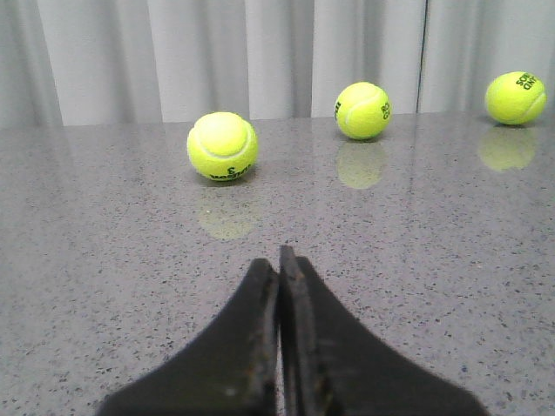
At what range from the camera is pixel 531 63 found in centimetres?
61.2

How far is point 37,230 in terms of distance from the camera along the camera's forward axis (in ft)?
1.15

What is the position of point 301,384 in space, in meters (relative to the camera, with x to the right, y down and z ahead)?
(0.004, 0.033, 0.083)

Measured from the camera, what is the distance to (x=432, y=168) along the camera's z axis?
426 millimetres

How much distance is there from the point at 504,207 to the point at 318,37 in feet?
1.25

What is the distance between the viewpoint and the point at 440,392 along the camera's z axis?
62mm

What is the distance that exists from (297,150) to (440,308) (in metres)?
0.30

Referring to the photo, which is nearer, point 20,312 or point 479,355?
point 479,355

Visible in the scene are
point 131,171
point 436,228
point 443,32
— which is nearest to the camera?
point 436,228

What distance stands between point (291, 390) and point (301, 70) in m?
0.60

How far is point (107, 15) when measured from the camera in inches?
23.89

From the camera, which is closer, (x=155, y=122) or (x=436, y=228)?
(x=436, y=228)

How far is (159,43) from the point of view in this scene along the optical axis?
61.3 centimetres

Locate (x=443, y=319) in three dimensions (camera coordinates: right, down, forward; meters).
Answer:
(0.087, 0.058, 0.227)

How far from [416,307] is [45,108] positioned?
653 mm

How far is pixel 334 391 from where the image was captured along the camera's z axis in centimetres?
6.3

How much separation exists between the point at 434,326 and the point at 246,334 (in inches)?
6.75

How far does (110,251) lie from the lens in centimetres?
31.2

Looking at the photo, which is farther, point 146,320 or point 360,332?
point 146,320

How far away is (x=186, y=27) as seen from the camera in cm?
60.3

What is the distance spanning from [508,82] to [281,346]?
21.05 inches

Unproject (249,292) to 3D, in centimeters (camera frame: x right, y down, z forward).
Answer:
(-0.6, 1.9, 9.9)

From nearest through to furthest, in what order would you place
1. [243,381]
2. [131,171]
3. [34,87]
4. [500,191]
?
[243,381] < [500,191] < [131,171] < [34,87]
